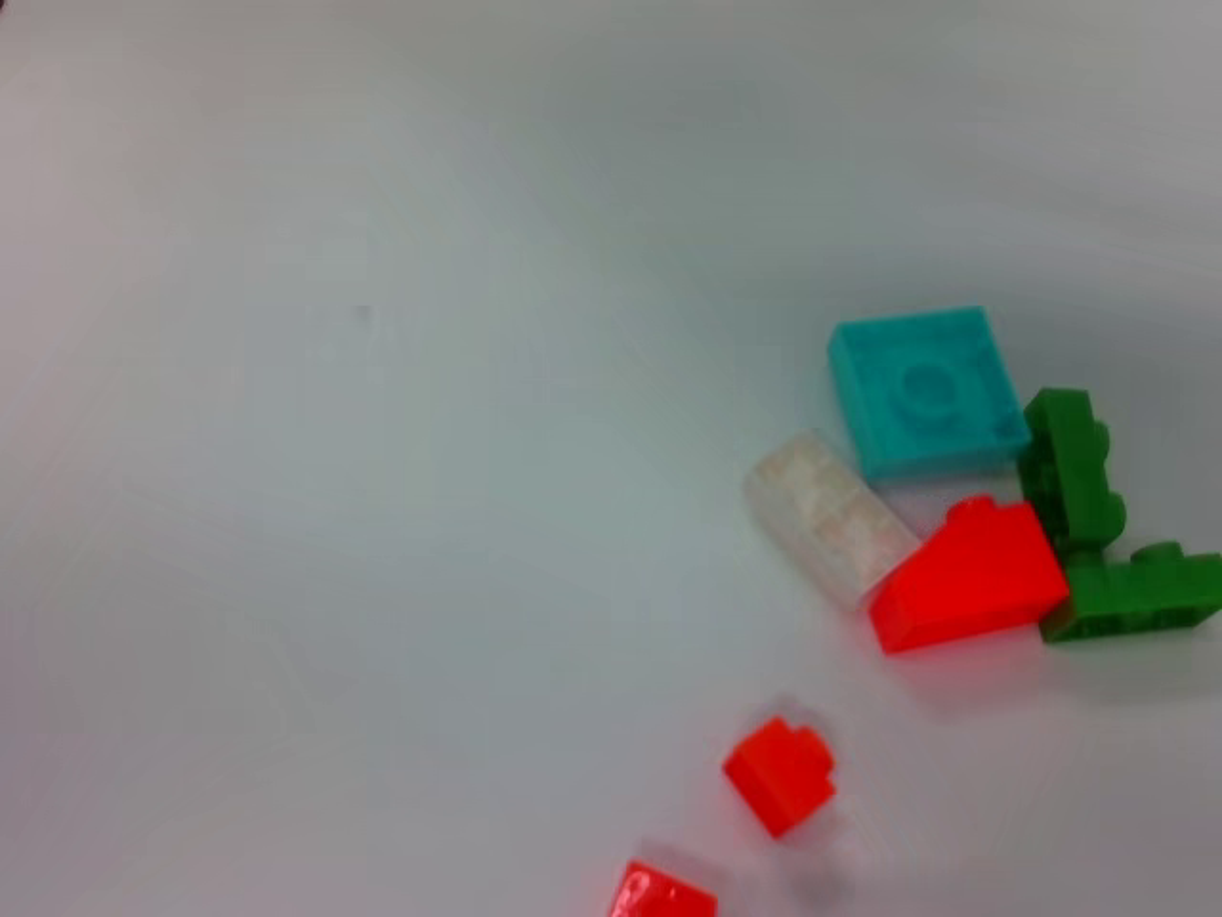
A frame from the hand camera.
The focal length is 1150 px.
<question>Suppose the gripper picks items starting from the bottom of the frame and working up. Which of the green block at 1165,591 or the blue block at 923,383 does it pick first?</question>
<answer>the green block</answer>
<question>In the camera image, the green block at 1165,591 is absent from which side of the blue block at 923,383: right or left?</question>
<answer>left</answer>
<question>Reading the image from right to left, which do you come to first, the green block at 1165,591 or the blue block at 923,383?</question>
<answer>the green block</answer>
